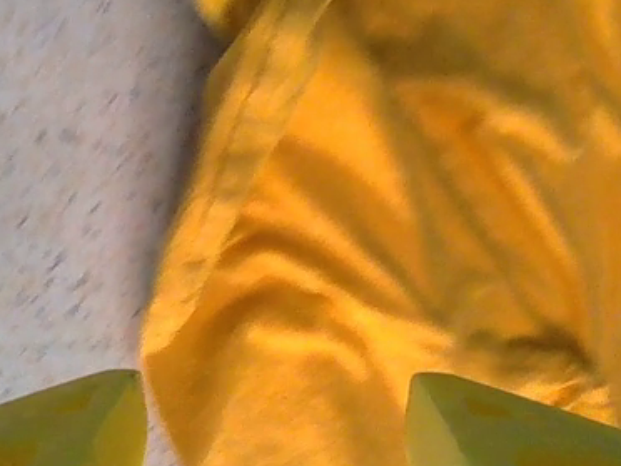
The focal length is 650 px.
Straight-line range from the fingertips to the yellow cloth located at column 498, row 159: 19 centimeters.
